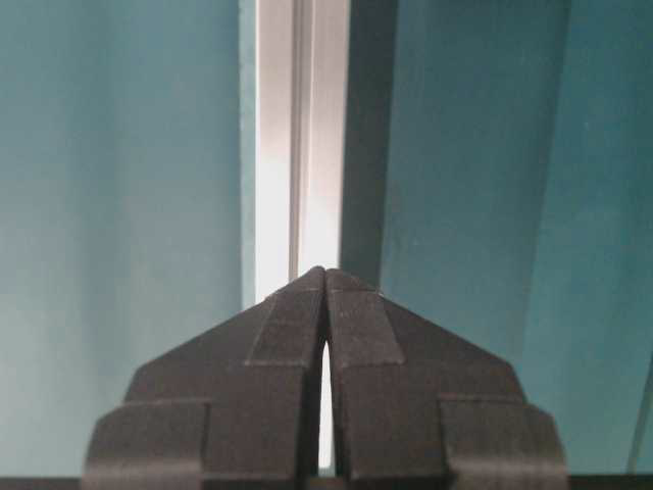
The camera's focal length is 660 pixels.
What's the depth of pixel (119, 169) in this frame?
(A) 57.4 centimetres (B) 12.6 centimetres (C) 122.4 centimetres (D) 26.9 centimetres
D
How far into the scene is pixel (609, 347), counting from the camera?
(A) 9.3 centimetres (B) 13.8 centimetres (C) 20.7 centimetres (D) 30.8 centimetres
D
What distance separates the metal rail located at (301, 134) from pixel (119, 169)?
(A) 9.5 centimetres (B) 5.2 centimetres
A
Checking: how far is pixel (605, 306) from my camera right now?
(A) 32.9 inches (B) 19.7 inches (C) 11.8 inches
C
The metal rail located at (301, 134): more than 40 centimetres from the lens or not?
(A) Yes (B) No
B
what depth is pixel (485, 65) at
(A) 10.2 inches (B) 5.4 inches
A
